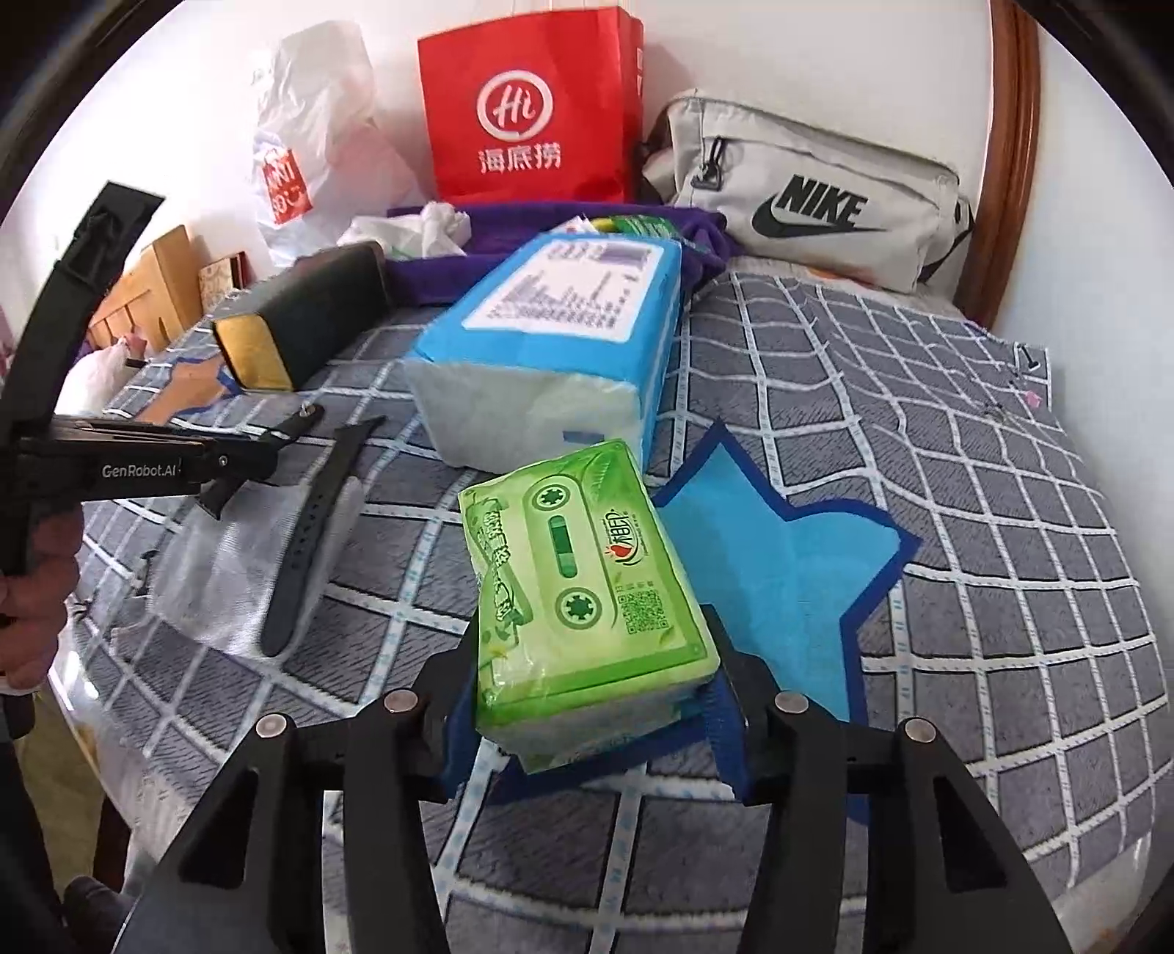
**Question:** Would the right arm have the shorter reach to the blue star, if arms stood at the photo's left and right edges?
**Answer:** yes

**Question:** If the blue star slid sideways at a constant speed, which way, right or left, would get it out of the photo sooner?
**Answer:** right

